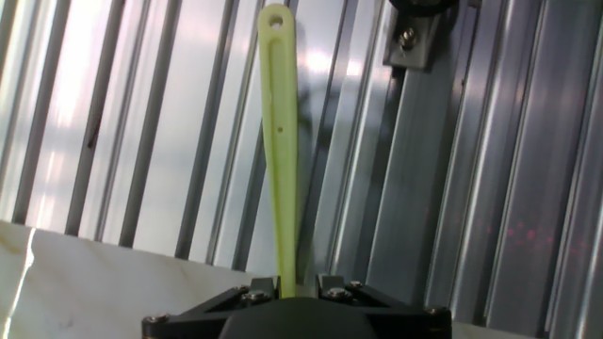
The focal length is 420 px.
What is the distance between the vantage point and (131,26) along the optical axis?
299mm

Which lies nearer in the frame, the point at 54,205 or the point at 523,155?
the point at 523,155

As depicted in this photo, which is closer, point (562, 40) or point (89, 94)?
point (562, 40)

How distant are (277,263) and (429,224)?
102 millimetres

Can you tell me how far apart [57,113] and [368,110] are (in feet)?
0.711

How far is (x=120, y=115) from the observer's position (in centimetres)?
29.7

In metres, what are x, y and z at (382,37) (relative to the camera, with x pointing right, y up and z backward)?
(0.052, 0.086, -0.285)

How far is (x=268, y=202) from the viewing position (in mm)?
287

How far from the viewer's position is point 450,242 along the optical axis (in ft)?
0.911

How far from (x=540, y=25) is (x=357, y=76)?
4.81 inches

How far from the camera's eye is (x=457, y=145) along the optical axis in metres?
0.280

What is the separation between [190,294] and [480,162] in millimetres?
210

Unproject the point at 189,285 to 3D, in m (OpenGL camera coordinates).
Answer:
(-0.077, -0.081, -0.287)

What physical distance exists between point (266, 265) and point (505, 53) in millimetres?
210

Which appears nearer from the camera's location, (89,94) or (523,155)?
(523,155)

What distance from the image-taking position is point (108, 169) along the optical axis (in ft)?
0.971

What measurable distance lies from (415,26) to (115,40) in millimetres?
206

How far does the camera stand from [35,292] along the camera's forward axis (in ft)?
0.967

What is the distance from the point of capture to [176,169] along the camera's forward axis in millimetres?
292

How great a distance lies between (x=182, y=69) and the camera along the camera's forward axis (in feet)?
0.964

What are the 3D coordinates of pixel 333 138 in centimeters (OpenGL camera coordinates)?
(1.9, 1.8, -28.5)
